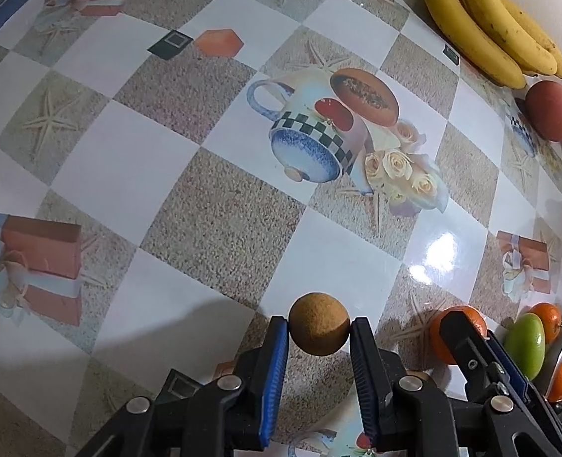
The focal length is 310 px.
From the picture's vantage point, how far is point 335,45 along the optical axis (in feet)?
0.617

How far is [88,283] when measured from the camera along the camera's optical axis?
0.128 m

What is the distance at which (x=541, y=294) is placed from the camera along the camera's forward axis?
0.200 metres

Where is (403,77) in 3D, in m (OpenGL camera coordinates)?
(0.089, 0.116, -0.197)

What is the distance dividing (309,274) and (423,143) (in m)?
0.123

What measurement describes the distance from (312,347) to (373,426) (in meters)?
0.052

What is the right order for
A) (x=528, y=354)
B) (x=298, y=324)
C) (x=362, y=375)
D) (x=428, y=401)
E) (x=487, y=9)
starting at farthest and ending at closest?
(x=487, y=9), (x=528, y=354), (x=298, y=324), (x=362, y=375), (x=428, y=401)

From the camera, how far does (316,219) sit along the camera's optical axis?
0.531ft

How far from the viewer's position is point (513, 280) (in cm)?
19.2

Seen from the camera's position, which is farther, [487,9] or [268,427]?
[487,9]

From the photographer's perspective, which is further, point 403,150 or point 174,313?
point 403,150

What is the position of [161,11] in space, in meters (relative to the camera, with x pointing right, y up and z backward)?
(-0.089, 0.152, -0.163)

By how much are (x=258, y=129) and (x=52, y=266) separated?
134 millimetres

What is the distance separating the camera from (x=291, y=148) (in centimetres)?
16.6

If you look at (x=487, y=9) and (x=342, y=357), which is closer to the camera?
(x=342, y=357)

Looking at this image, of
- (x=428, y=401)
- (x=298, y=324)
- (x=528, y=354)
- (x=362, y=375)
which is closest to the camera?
(x=428, y=401)

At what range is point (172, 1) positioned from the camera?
166 mm

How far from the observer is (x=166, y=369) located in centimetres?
12.9

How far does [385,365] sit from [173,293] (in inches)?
3.95

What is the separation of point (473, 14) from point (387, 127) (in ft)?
0.604

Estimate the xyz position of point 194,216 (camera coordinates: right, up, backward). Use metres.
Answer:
(-0.043, 0.006, -0.147)

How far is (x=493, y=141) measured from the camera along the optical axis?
0.211 metres

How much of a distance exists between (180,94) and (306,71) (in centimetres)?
7.9
